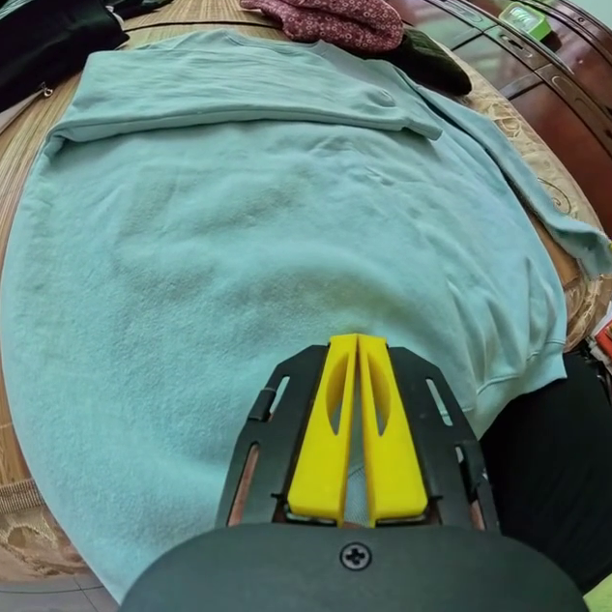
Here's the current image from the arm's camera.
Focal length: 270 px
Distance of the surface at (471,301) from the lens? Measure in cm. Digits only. 23.7
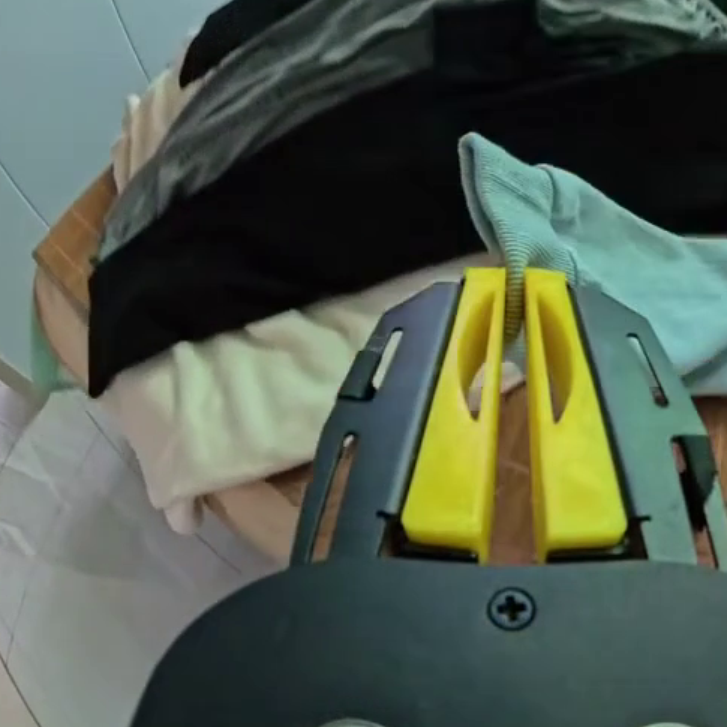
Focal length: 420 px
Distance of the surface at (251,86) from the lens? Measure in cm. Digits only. 55.2
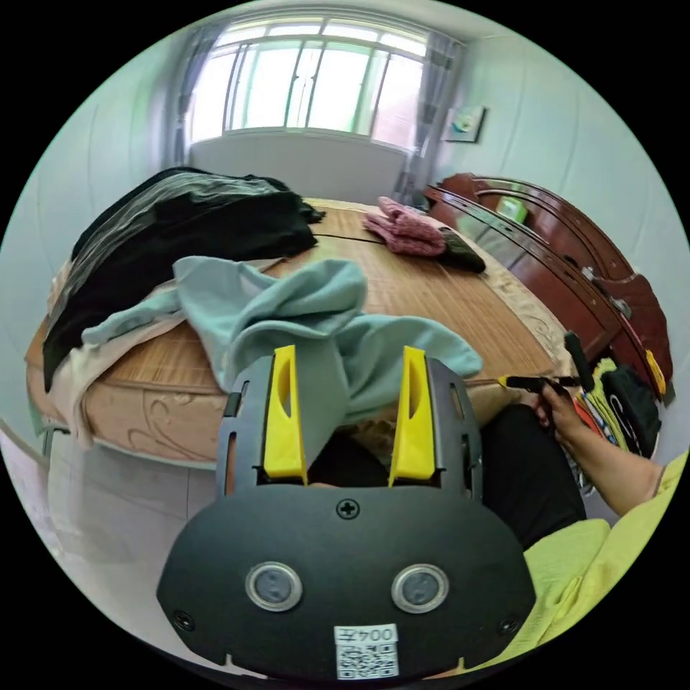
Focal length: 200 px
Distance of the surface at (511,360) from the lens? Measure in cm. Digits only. 52.4
